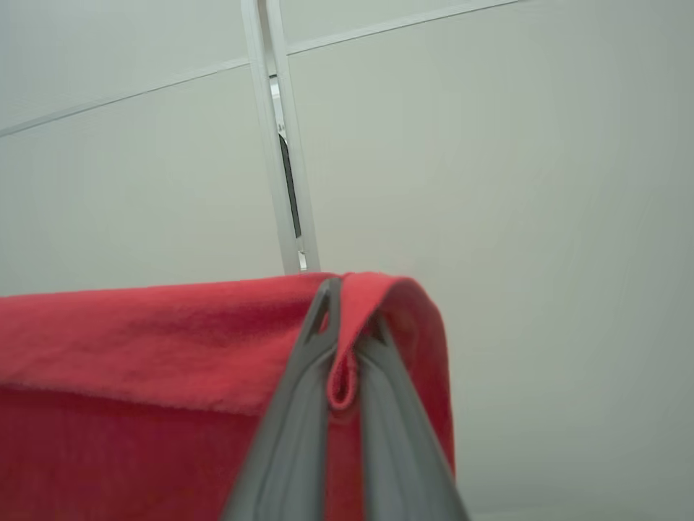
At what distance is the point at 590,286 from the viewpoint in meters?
0.753

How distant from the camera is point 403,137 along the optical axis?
77.8 centimetres

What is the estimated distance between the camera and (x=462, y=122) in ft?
2.506

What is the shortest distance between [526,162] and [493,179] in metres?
0.074

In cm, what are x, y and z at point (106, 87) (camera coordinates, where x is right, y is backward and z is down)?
(-61.3, -86.9, -44.3)

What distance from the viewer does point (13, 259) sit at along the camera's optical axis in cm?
91.9

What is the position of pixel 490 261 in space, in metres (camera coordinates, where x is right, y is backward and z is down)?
(0.305, -0.770, 0.002)

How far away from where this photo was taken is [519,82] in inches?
29.45

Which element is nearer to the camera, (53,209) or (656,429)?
(656,429)

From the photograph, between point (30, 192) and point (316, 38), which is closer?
point (316, 38)

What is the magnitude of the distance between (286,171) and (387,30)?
37.6 cm

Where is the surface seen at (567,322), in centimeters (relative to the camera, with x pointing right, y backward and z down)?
(46.1, -76.0, 13.0)

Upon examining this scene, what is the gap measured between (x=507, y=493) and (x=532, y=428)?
15.6cm

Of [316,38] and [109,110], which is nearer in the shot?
[316,38]

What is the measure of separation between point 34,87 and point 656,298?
1.585m

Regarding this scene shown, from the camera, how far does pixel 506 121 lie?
0.755 m

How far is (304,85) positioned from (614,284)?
0.786 metres

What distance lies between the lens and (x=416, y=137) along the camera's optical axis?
0.775 meters

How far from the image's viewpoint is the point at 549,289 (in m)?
0.761

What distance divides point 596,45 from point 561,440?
32.56 inches

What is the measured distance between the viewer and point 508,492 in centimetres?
77.7
